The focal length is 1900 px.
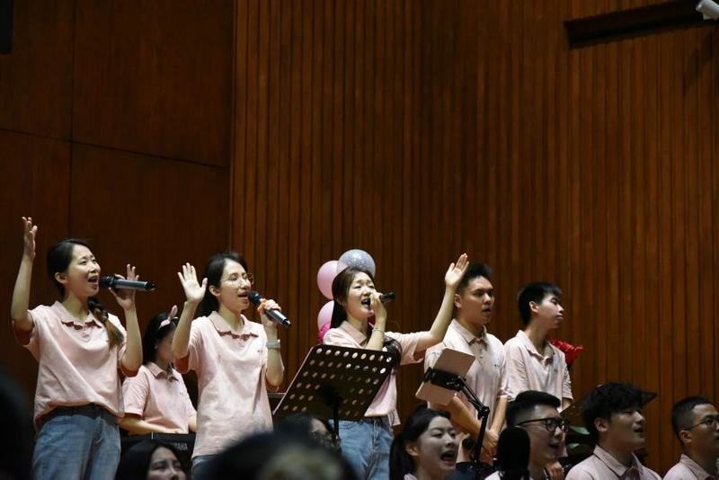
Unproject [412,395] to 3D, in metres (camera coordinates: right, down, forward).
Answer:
(0.39, 1.12, 13.72)

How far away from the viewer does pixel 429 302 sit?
14.1 metres

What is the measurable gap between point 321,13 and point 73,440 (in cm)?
617

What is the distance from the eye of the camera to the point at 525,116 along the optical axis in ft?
45.3

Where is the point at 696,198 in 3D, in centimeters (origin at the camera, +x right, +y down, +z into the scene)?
(223, -28, 1251)

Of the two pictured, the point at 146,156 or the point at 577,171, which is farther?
the point at 577,171

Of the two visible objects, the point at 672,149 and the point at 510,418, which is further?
the point at 672,149

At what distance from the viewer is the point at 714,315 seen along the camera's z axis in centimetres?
1225

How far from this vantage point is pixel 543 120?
13.7 m

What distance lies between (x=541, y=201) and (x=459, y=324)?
163 inches

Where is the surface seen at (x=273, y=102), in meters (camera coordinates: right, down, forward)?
(-0.57, -0.91, 12.58)

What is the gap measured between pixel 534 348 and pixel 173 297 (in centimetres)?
237

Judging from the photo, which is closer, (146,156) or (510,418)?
(510,418)

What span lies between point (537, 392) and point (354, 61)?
607 centimetres

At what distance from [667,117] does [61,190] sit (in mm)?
4445

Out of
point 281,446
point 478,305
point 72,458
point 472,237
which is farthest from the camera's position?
point 472,237

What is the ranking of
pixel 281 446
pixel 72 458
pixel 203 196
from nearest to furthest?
pixel 281 446, pixel 72 458, pixel 203 196

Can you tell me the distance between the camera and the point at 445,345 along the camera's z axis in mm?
9367

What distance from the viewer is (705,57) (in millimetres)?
12542

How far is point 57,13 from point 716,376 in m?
4.79

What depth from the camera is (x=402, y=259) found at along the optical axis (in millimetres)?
13900

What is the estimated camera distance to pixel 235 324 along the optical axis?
27.0 feet

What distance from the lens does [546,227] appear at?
13.5m
